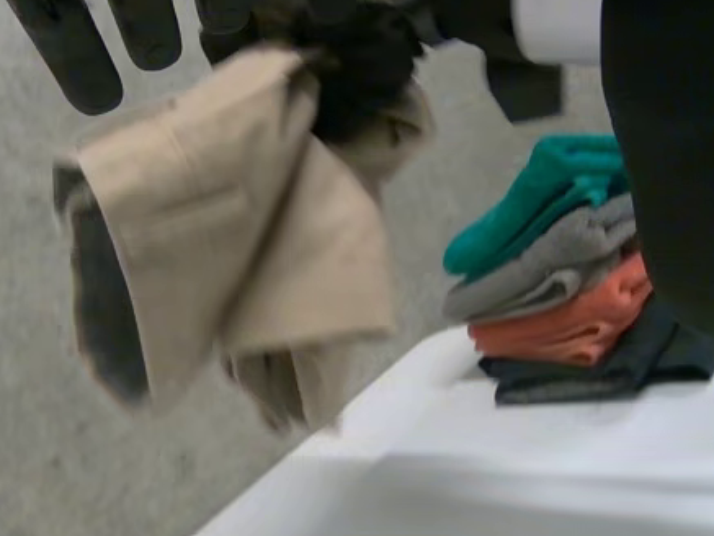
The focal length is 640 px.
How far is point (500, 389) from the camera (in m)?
0.64
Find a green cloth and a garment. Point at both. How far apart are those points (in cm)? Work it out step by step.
Green cloth: at (574, 172), depth: about 54.9 cm
Garment: at (569, 259), depth: about 56.4 cm
Offset in the image plane: about 7.5 cm
Depth offset = 56.4 - 54.9 = 1.5 cm
Total distance = sqrt(offset in the image plane^2 + depth offset^2) = sqrt(7.5^2 + 1.5^2) = 7.6 cm
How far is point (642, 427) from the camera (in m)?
0.50
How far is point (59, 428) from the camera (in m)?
0.64
